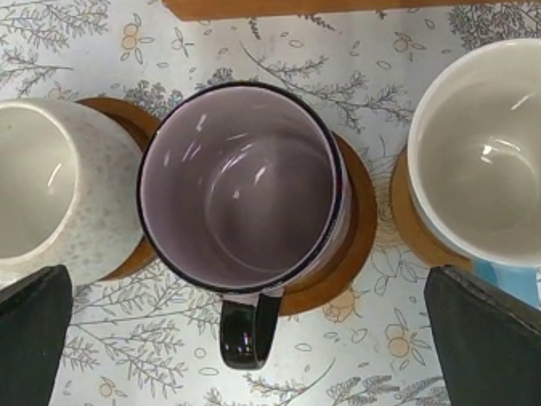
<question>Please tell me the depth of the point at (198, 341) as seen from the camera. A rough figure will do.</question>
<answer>355 millimetres or so.</answer>
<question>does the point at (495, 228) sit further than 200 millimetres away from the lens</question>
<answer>Yep.</answer>
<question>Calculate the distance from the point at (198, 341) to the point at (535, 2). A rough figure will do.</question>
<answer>260 millimetres or so.</answer>
